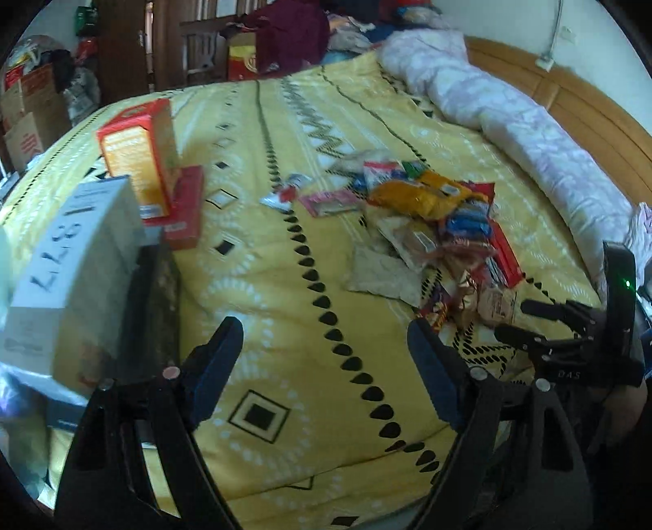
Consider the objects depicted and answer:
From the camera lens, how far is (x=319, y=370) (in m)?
0.20

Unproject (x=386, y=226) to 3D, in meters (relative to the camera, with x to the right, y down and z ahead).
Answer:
(0.079, -0.042, 0.298)

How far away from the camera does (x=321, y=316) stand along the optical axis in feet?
0.78

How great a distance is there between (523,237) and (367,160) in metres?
0.33

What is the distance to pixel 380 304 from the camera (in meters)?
0.25

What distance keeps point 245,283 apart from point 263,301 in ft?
0.10

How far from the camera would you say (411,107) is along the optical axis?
0.73m

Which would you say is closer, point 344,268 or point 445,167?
point 344,268

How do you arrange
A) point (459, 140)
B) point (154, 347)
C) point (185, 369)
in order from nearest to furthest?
point (185, 369) → point (154, 347) → point (459, 140)

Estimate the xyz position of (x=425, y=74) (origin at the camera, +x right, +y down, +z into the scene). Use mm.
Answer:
(373, -665, 659)

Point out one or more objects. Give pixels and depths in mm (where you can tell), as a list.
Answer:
- grey box (69, 261)
- orange carton (138, 155): 198 mm
- flat red box (185, 208): 292 mm
- yellow patterned bedspread (293, 253): 285 mm

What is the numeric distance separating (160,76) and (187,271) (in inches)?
79.80

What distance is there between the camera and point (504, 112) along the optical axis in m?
0.48

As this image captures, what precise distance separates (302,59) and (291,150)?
1217 millimetres

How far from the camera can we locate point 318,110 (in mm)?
631

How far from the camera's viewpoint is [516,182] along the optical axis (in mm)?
446

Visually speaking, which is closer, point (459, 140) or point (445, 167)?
point (445, 167)

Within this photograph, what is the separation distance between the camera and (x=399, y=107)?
724 mm
